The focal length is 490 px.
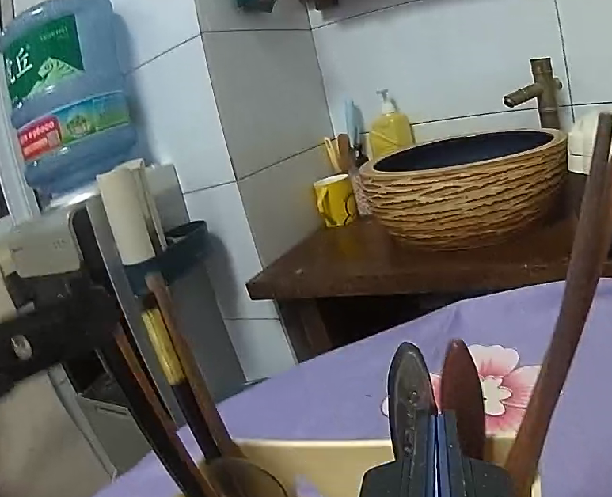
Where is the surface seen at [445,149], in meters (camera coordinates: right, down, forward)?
(0.287, -0.215, 0.993)

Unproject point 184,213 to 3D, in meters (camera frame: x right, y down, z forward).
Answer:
(-0.265, -0.078, 1.033)

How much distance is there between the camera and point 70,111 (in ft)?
2.74

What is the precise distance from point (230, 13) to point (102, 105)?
1.022 ft

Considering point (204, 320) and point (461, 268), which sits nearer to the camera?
point (461, 268)

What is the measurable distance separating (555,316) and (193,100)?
2.512 feet

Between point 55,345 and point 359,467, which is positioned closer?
point 55,345

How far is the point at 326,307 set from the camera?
92.2 centimetres

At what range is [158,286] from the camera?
20.9 centimetres

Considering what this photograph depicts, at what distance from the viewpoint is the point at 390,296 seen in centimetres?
105.0

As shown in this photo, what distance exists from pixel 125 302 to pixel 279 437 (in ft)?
1.79

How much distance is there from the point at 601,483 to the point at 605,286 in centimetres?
28.0

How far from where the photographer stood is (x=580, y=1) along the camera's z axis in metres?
0.82

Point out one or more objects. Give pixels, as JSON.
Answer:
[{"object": "metal spoon", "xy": [407, 392]}]

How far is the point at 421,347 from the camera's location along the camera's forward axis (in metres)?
0.50

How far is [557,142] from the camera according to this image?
2.295 feet

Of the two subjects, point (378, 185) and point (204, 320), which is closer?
point (378, 185)

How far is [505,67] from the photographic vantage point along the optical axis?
0.97 meters
